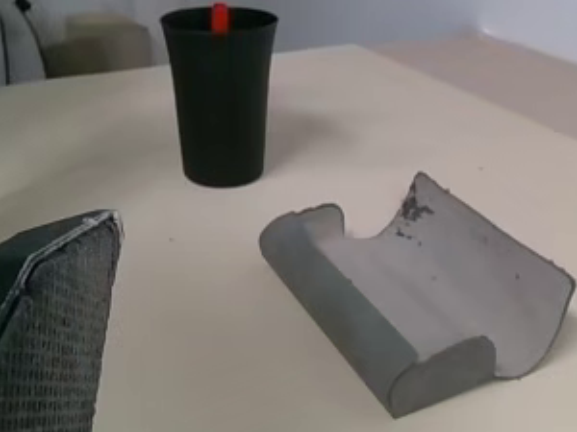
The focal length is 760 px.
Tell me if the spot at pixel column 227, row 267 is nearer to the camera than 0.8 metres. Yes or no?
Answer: Yes.
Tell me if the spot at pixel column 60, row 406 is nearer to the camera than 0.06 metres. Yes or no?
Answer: No.
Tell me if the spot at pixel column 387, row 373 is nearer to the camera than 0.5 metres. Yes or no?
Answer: Yes.
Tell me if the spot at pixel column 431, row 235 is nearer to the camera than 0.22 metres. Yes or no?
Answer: No.
